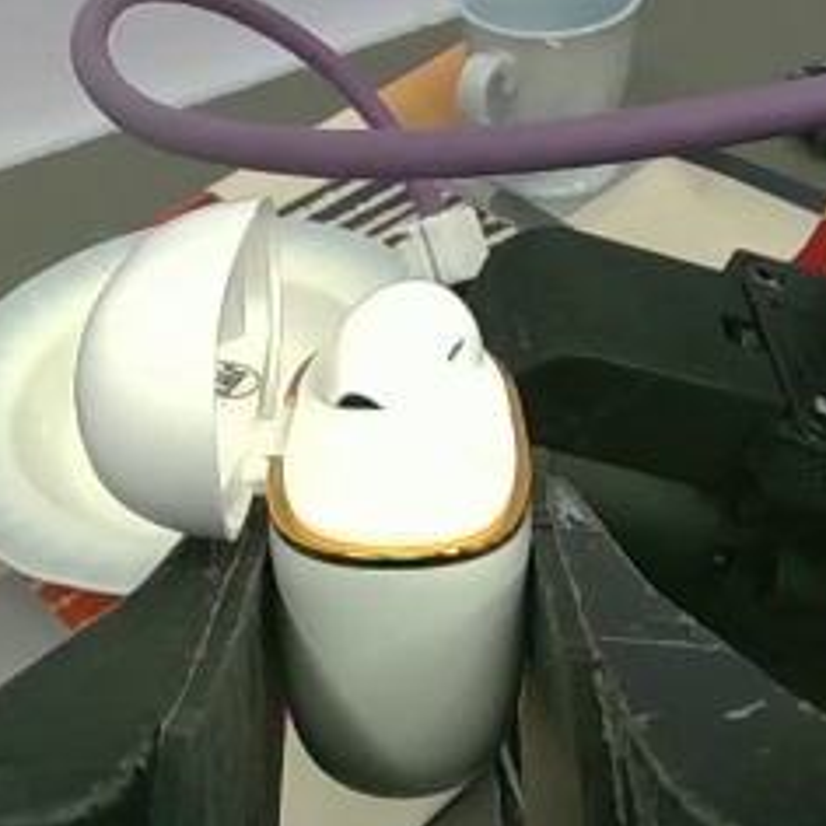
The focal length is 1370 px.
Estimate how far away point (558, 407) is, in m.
0.206
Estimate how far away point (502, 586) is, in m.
0.112
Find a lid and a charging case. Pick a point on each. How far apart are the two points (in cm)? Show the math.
Lid: pixel (180, 383), depth: about 10.9 cm
Charging case: pixel (390, 456), depth: about 11.8 cm
Difference in the image plane: about 1.8 cm
Depth difference = 11.8 - 10.9 = 0.9 cm
Straight-line distance = sqrt(difference in the image plane^2 + depth difference^2) = sqrt(1.8^2 + 0.9^2) = 2.0 cm
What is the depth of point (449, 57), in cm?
72.7
